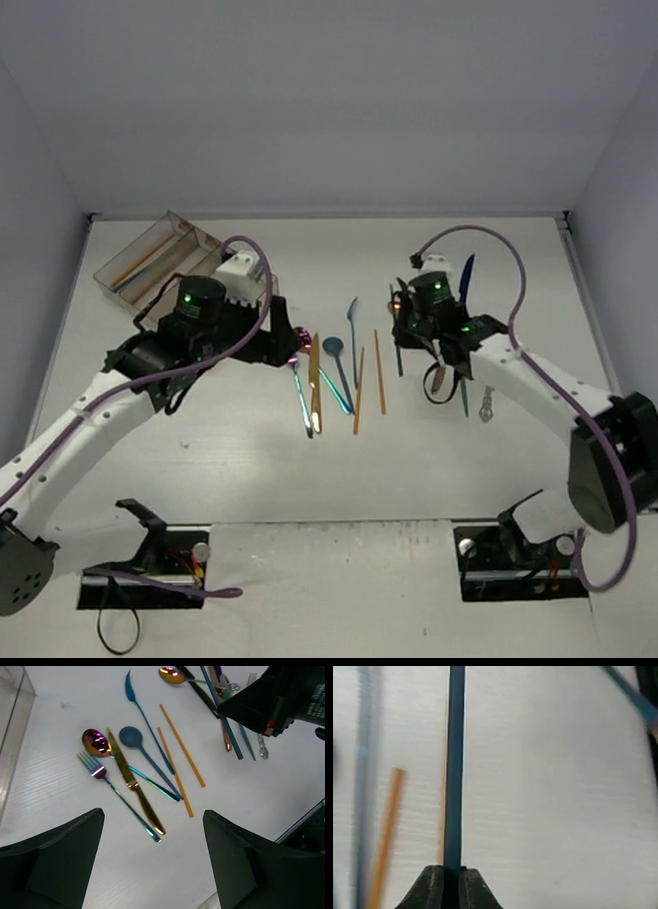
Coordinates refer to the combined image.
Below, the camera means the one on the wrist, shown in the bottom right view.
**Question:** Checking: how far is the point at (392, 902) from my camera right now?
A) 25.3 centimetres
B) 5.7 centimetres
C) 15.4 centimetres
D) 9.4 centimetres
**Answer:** A

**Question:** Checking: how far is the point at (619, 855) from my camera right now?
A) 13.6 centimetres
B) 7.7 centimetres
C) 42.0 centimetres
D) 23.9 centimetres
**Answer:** D

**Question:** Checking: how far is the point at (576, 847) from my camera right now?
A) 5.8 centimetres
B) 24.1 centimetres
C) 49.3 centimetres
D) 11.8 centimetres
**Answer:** B

